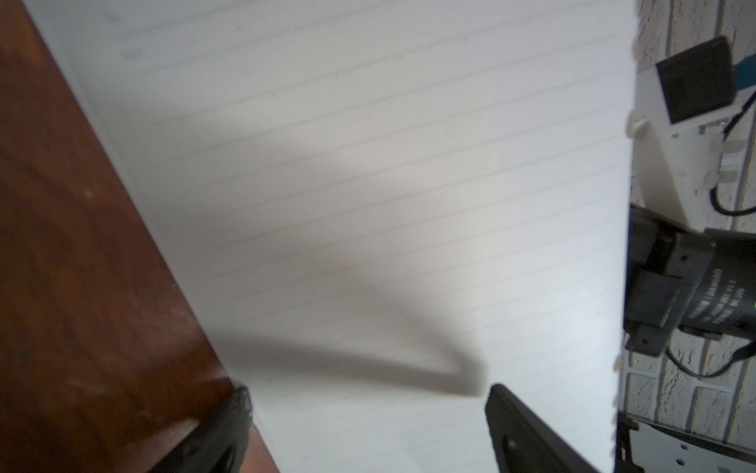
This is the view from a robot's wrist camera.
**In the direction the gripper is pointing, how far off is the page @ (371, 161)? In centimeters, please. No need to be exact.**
about 1 cm

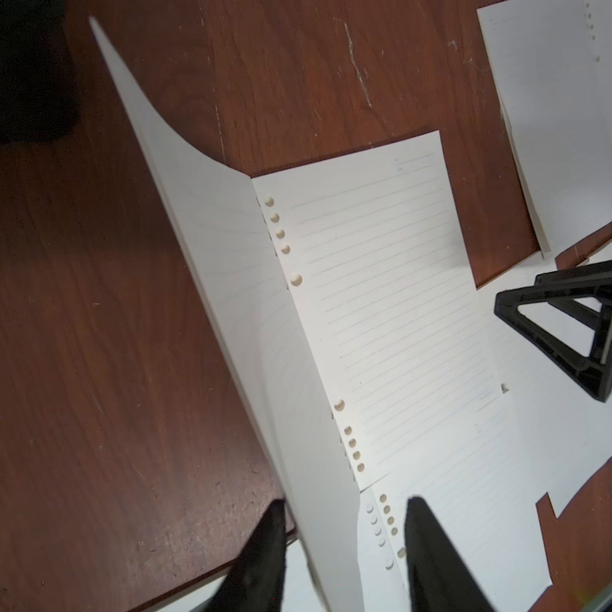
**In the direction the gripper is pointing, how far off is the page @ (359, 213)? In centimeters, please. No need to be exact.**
about 18 cm

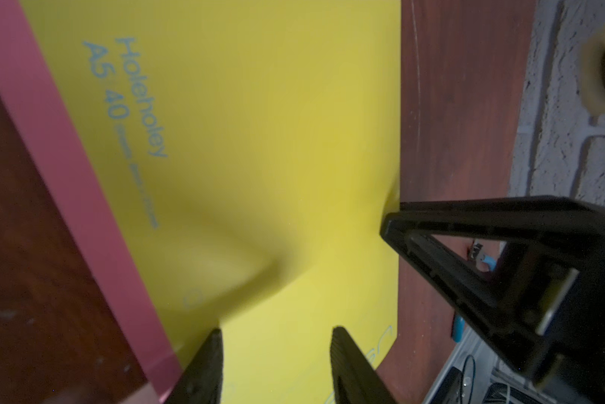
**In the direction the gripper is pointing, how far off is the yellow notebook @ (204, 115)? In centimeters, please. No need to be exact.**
about 2 cm

